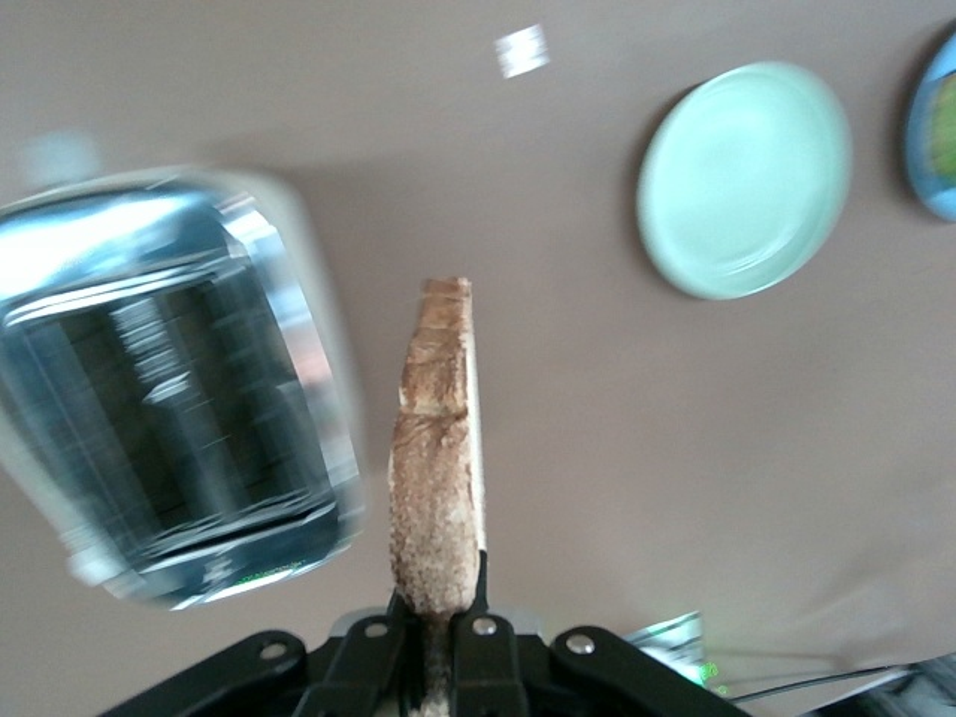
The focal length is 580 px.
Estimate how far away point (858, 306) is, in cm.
61.2
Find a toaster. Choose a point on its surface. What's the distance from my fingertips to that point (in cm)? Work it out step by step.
Where the fingertips would meet: pixel (446, 583), depth ≈ 16.4 cm
Toaster: pixel (181, 399), depth ≈ 31.3 cm
Ahead = object depth − fingertip depth = 31.3 − 16.4 = 14.9 cm
Right of the fingertips ≈ -15.4 cm
Down from the fingertips ≈ -4.3 cm
Distance = √(ahead² + right² + down²) = √(14.9² + (-15.4)² + (-4.3)²) = 21.9 cm
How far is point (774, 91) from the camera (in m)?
0.500
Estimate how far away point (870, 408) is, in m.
0.662
